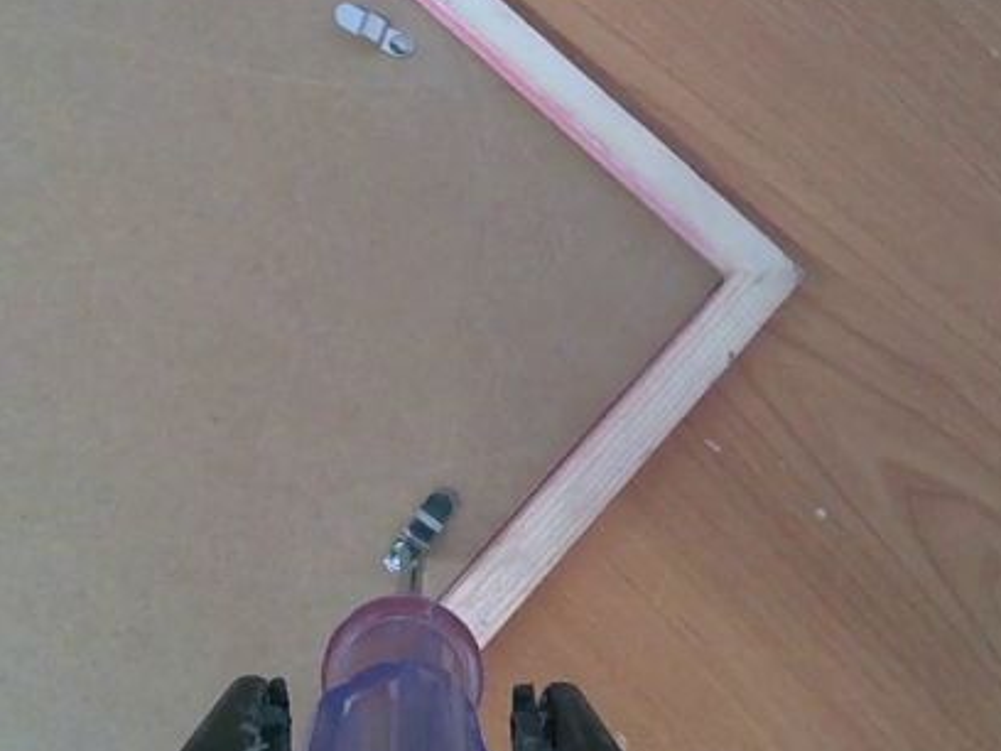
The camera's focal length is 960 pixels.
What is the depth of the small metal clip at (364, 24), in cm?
27.3
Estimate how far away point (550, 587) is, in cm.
25.4
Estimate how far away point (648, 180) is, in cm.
27.5
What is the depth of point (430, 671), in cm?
9.2
